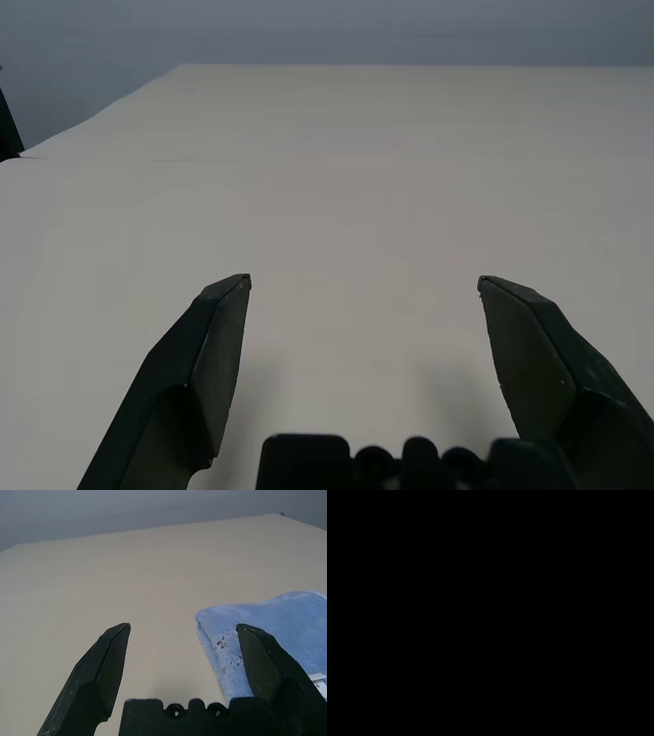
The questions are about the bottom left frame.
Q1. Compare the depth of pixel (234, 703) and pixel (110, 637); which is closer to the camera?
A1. pixel (234, 703)

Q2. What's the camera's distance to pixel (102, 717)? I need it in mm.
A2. 84

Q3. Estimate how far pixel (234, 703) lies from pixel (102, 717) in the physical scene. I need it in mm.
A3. 54

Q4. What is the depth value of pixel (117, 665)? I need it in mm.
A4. 100

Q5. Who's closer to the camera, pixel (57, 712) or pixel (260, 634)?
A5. pixel (57, 712)

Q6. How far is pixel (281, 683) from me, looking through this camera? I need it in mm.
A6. 78

